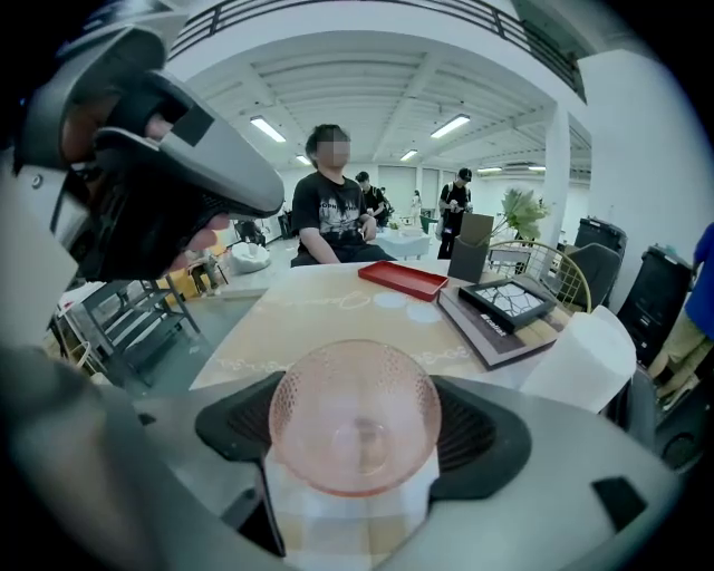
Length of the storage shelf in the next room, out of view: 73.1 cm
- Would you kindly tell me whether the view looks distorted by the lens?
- Yes, it has a strong fisheye curve with dark corners.
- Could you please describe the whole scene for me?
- A gripper holds a translucent pink bowl in front of a table with a red tray, some dark flat items and a white roll on it. A person in a black T-shirt sits on the far side of the table, and another gripper-like device is held up at the left. Behind them is a bright white room with more people, a railing above and some greenery in front of a gold wire-backed chair.
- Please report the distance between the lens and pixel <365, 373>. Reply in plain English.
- Roughly 8.9 cm.
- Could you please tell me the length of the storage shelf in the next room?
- 73.1 cm
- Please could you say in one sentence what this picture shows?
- It shows a gripper's view of a pink translucent bowl held between its jaws, with a table and several people in a white indoor space beyond.
